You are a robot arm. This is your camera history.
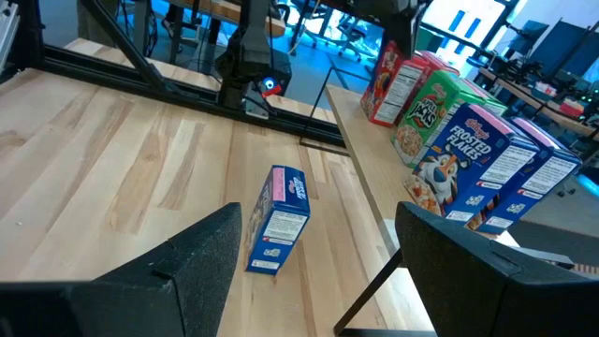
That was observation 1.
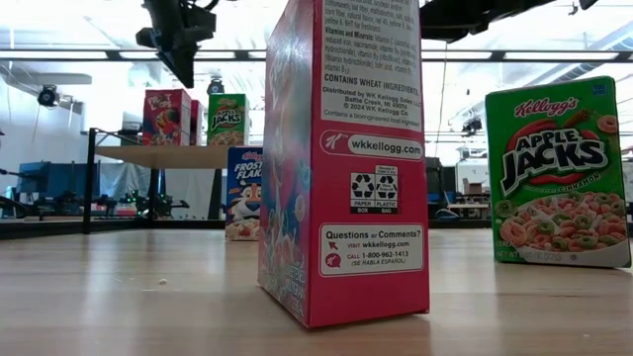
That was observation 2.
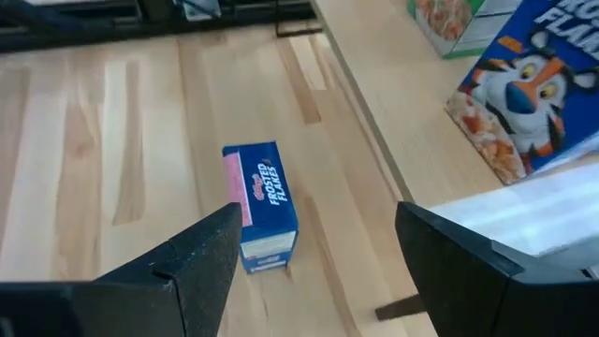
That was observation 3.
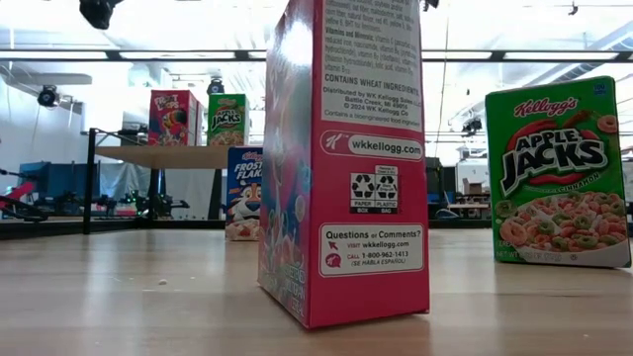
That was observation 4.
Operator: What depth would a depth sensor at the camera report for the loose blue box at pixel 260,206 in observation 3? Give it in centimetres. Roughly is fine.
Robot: The depth is 20 cm.
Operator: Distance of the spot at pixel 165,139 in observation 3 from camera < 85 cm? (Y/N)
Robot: Y
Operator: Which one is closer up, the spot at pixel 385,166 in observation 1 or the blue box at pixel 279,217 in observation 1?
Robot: The blue box at pixel 279,217 in observation 1 sits closer.
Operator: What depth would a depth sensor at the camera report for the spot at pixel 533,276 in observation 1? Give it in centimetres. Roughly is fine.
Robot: Roughly 6 cm from the viewpoint.
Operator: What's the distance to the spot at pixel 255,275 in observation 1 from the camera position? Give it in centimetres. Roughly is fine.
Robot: 38 cm.
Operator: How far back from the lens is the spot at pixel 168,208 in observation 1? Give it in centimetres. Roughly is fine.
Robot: Approximately 41 cm.
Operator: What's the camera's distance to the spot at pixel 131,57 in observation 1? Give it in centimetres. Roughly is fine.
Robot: Its depth is about 55 cm.
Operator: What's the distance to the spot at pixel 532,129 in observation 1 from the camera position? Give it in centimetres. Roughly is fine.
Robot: Looks like 32 cm.
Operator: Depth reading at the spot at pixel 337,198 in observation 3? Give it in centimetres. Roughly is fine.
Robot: Roughly 34 cm from the viewpoint.
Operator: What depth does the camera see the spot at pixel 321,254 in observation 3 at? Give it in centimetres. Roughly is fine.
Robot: That's 31 cm.
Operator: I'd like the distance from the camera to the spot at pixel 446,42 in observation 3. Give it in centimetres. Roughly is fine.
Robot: Close to 24 cm.
